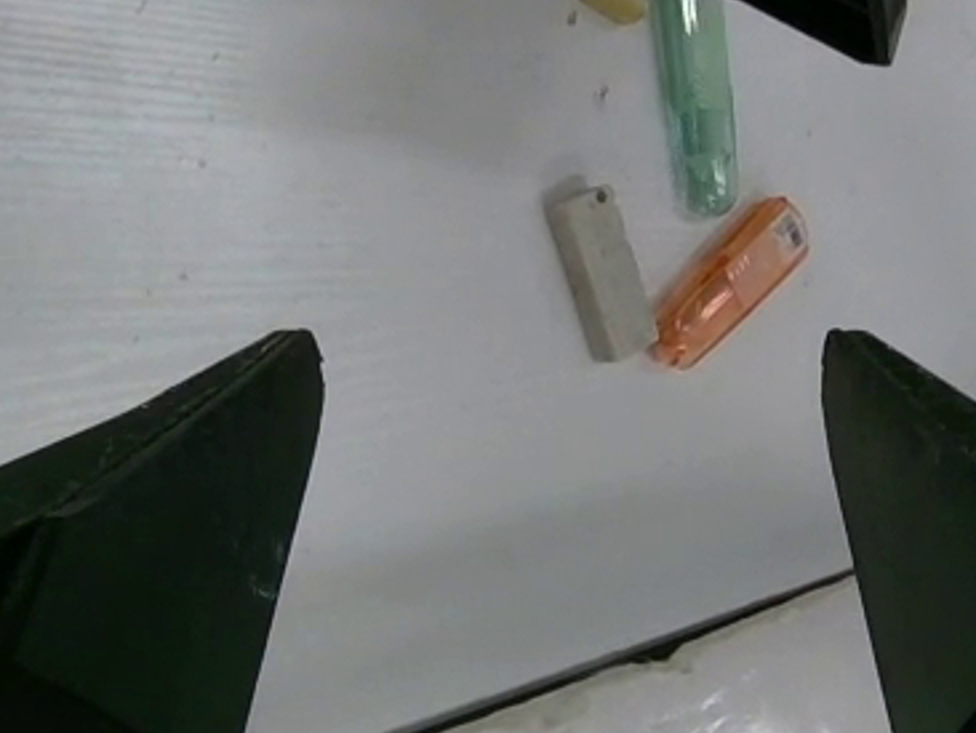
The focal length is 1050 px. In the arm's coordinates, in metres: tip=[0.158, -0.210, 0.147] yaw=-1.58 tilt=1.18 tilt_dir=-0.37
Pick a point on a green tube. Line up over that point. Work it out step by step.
Green tube: at (689, 25)
Going straight down, the gripper lands at: (201, 375)
Gap right in the picture ≈ 0.158 m
Gap up in the picture ≈ 0.123 m
Picture right, in the arm's axes = (cos(yaw), sin(yaw)) = (cos(-1.58), sin(-1.58)) = (-0.009, -1.000)
Picture up, in the arm's axes = (-sin(yaw), cos(yaw)) = (1.000, -0.009)
Move = gap right × picture right + gap up × picture up = 0.158 × (-0.009, -1.000) + 0.123 × (1.000, -0.009) = (0.122, -0.159) m
Target = tip + move = (0.158, -0.210) + (0.122, -0.159) = (0.280, -0.369) m
Length of the move = √(0.122² + (-0.159)²) = 0.200 m
Already lined up (within 0.02 m)? 0.200 ≥ 0.02, so no
